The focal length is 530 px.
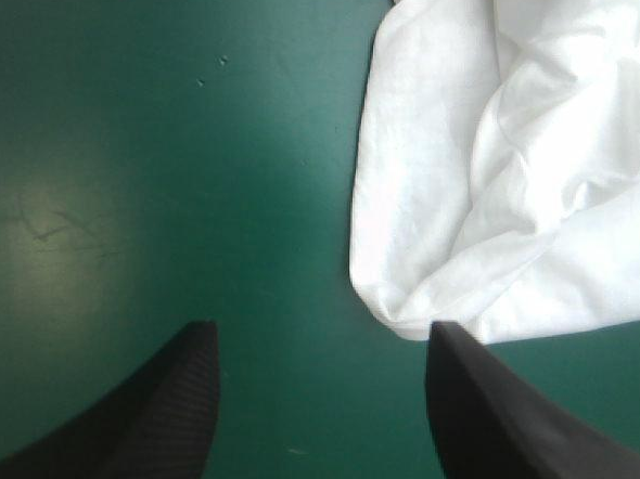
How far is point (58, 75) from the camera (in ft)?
0.78

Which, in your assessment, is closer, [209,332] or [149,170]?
[209,332]

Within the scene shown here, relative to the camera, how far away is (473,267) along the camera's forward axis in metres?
0.23

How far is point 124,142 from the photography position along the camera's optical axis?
0.24 m

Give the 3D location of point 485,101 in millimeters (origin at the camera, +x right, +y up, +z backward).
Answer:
(75, 63, -243)

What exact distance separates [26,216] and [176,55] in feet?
0.33

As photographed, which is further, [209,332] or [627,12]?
[627,12]

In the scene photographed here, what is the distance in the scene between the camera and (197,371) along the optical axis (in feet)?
0.34

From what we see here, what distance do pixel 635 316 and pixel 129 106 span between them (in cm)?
25.6

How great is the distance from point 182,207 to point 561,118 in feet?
0.58

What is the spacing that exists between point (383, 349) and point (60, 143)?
0.580 feet

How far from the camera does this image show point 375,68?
239 mm

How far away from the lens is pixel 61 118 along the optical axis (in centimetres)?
24.0

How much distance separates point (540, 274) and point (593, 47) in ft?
0.34

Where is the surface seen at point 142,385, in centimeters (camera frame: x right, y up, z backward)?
(-2.9, -2.4, -8.9)

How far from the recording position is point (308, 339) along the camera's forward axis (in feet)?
0.85

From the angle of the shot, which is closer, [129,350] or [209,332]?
[209,332]

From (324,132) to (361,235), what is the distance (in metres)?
0.05

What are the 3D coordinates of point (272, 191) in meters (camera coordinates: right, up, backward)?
(-0.022, 0.022, -0.248)

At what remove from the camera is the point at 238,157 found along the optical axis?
245 mm

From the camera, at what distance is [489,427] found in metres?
0.08
